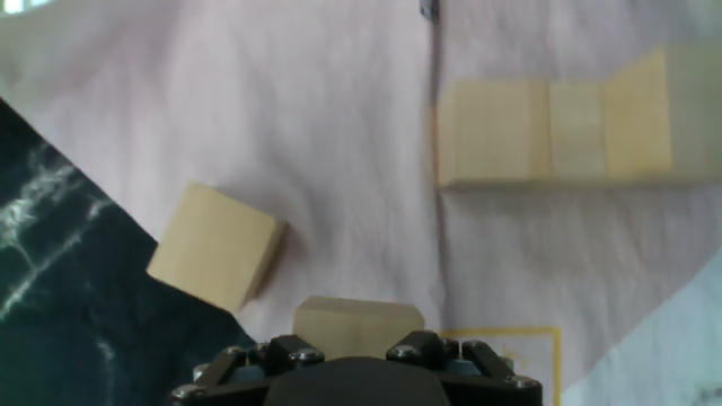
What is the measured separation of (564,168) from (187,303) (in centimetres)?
26.6

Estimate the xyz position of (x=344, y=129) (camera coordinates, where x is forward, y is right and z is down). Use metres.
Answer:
(0.367, -0.014, -0.050)

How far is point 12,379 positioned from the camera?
35.3 centimetres

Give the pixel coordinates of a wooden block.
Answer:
(358, 327)

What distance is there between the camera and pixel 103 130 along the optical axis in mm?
364

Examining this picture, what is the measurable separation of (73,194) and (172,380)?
0.148 metres

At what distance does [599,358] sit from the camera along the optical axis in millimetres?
364

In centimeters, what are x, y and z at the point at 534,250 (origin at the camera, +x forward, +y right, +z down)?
(36.6, 12.2, 3.8)

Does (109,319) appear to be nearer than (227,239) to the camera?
No

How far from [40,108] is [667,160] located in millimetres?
398

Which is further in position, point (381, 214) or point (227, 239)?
point (381, 214)

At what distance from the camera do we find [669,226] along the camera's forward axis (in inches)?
14.53

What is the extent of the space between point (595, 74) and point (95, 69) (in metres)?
0.361

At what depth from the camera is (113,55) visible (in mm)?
366

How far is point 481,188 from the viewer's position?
36.0cm

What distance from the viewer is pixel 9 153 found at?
0.361 m

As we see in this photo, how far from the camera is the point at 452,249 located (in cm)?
36.5

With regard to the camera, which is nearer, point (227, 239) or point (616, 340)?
point (227, 239)
